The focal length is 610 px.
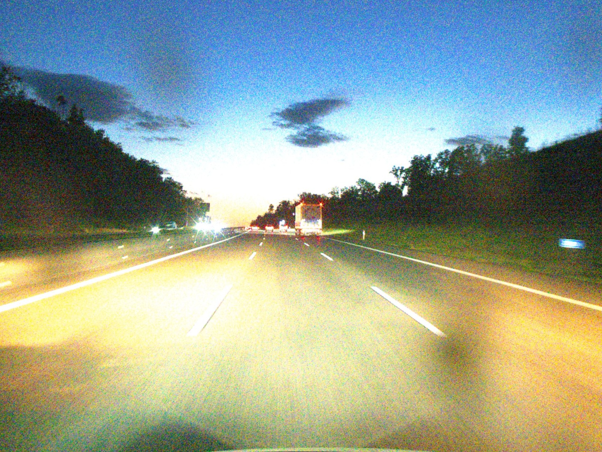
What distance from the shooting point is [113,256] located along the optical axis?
22.1m

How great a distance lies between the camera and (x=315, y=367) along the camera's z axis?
630cm

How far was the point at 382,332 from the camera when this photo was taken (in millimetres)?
8251

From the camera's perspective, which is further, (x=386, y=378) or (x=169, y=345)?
(x=169, y=345)

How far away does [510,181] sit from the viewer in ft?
166

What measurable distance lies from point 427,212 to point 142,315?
56.9 metres

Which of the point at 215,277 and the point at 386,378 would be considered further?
the point at 215,277

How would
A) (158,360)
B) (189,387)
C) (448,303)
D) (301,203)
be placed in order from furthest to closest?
1. (301,203)
2. (448,303)
3. (158,360)
4. (189,387)

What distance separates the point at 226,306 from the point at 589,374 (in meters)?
6.27

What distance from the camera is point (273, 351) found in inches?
275

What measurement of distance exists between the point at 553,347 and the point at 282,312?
4307 mm

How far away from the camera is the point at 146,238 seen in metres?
28.3

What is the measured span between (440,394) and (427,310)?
502 cm

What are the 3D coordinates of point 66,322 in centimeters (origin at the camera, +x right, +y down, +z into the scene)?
(-346, 135, 896)

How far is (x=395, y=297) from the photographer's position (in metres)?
12.1

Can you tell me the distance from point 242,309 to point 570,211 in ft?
90.4

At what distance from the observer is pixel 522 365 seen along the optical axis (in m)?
6.46

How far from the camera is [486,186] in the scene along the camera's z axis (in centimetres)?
5718

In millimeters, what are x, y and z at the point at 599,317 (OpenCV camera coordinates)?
(4735, 1377, 9676)

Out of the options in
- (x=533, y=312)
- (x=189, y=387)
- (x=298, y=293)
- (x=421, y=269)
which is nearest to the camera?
(x=189, y=387)

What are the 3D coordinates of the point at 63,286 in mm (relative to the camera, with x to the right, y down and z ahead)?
(-5325, 1299, 13616)

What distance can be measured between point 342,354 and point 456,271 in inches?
478

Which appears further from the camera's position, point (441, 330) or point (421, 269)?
point (421, 269)
